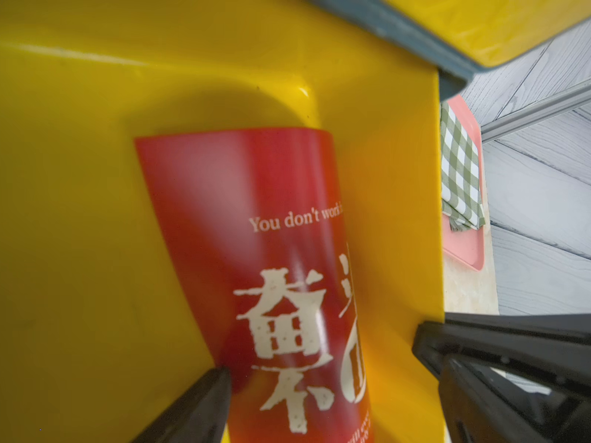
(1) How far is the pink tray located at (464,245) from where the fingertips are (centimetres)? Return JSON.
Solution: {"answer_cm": 40.1}
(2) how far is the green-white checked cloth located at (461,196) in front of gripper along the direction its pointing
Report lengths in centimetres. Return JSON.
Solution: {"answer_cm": 32.2}
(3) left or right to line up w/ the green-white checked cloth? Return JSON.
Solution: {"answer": "right"}
